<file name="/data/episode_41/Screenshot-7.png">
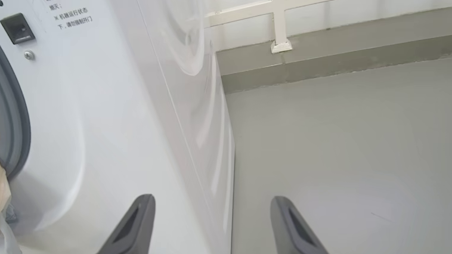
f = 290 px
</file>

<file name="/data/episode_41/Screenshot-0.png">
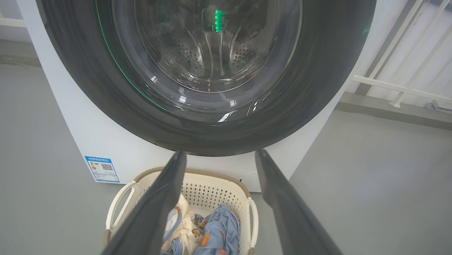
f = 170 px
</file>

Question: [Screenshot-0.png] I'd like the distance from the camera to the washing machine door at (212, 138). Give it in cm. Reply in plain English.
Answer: The z-distance from the camera to the washing machine door at (212, 138) is 37.0 centimeters.

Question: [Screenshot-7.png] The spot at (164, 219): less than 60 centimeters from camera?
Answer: yes

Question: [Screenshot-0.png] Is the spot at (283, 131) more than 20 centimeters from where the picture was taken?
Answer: yes

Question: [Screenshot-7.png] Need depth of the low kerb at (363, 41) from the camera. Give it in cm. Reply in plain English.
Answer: The range from the camera to the low kerb at (363, 41) is 100.5 centimeters.

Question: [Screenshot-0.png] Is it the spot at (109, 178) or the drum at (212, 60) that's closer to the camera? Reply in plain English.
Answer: Of the drum at (212, 60) and the spot at (109, 178), the one nearer the lens is the drum at (212, 60).

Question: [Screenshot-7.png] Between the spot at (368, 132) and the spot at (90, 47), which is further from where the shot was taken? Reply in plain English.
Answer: Seen from the camera, of the spot at (90, 47) and the spot at (368, 132) the further one is the spot at (368, 132).

